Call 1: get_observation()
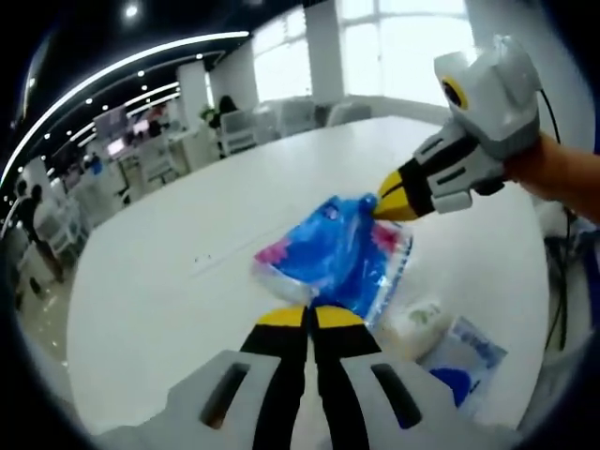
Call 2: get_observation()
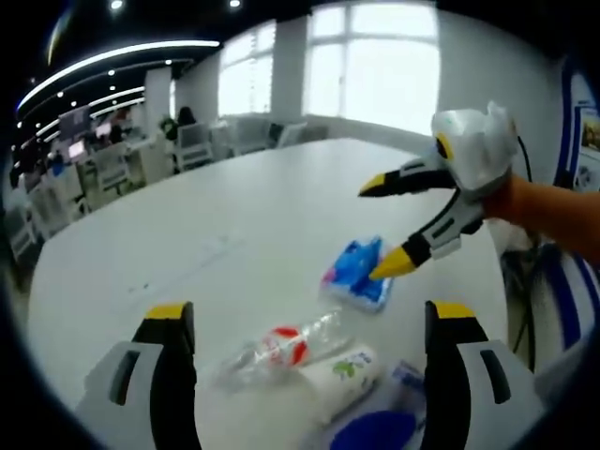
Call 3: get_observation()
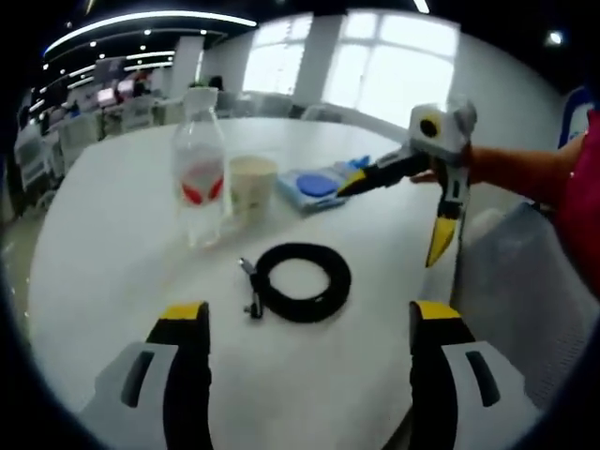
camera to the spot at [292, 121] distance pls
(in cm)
121.4

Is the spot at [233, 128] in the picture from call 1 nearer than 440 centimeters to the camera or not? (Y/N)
Y

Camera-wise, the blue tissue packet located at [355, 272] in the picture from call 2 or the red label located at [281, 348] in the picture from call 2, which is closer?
red label

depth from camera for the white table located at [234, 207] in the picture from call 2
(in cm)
51.1

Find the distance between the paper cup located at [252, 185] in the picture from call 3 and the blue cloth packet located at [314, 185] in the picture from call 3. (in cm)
18.4

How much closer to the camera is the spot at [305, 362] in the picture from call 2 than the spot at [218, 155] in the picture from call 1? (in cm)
244.6

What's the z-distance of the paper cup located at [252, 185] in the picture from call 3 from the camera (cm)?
22.9

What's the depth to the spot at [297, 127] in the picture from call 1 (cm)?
231.2

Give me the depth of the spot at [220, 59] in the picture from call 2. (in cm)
290.7

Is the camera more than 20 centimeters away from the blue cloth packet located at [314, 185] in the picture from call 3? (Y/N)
Y

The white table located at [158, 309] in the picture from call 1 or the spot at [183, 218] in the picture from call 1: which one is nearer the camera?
white table located at [158, 309] in the picture from call 1

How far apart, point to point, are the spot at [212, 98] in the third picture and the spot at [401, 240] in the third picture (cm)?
33.9

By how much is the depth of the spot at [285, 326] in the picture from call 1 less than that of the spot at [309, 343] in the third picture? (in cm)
7.3

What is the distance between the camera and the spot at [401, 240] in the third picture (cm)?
32.0

